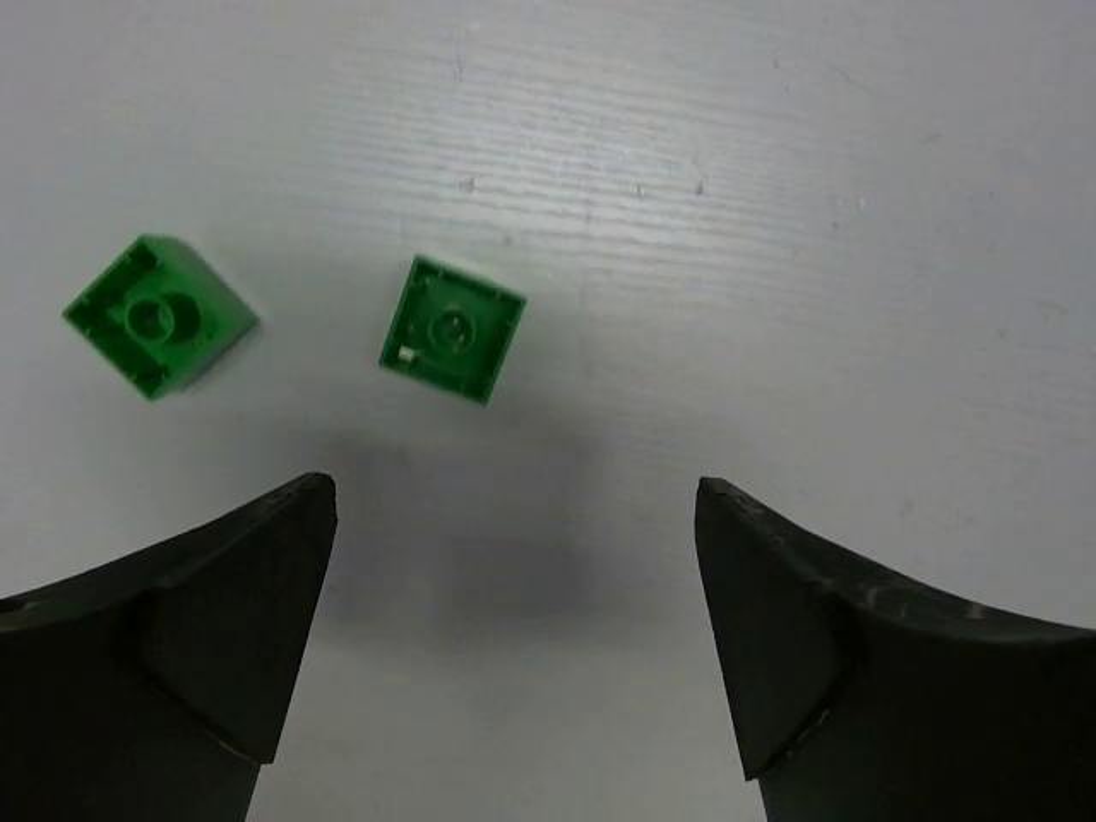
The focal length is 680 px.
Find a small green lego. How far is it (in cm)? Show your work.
Position in the image: (454, 321)
Endpoints: (397, 309), (506, 350)
Span in pixels = √((506 − 397)² + (350 − 309)²) = 116 px
True span ≈ 3.2 cm
Depth = focal length × true span / span in pixels = 680 × 3.2 / 116 = 18.8 cm
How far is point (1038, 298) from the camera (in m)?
0.210
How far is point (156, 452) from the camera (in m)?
0.207
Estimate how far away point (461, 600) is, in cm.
22.3
